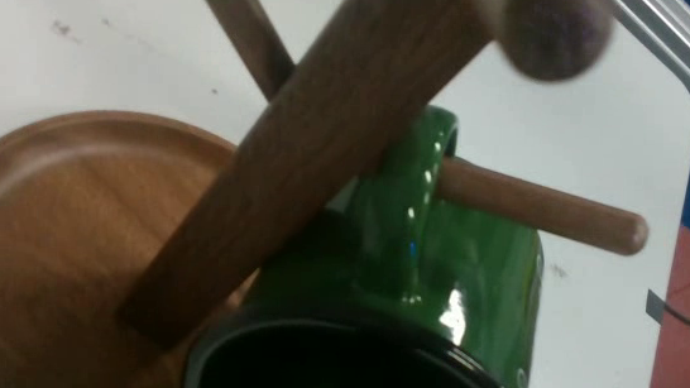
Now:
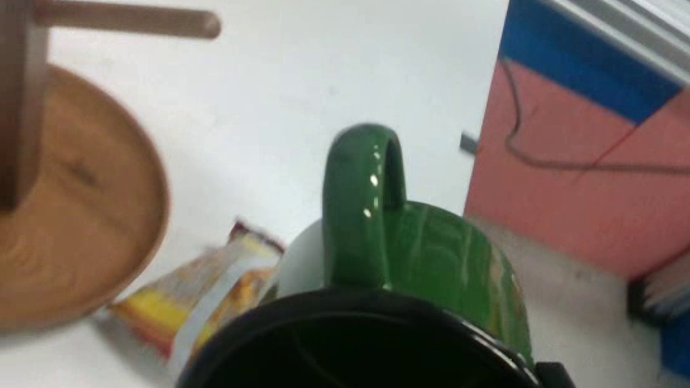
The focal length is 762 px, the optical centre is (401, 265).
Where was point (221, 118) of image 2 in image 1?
hidden
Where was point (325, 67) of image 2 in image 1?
hidden
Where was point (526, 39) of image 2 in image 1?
hidden
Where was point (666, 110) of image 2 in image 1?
out of view
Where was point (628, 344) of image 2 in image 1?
out of view
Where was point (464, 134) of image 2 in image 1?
[649, 294]
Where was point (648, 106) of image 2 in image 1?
out of view
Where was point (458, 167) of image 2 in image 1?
[642, 336]
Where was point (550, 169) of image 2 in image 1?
hidden
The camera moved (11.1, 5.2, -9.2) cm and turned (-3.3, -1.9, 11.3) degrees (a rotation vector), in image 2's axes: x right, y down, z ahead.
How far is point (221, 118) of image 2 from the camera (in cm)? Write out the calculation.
Match in image 1: hidden, so can't triangulate
Depth by eye ≈ 44.3 cm
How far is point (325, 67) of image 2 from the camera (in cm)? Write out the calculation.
Match in image 1: hidden, so can't triangulate
Depth by eye ≈ 49.7 cm
